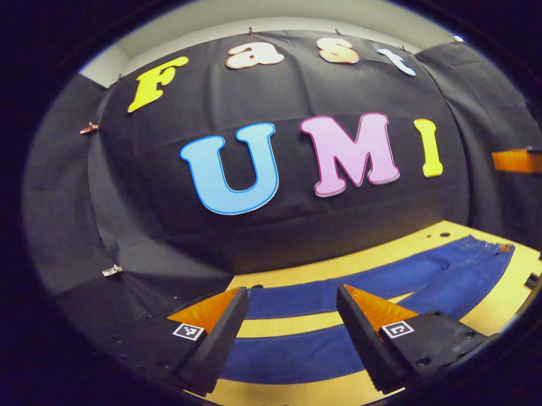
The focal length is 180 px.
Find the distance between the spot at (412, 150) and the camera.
569 mm.
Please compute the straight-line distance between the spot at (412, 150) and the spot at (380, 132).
About 189 mm.
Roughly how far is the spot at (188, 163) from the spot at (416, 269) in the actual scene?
approx 943 mm
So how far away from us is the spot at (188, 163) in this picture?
The spot at (188, 163) sits about 630 mm away.
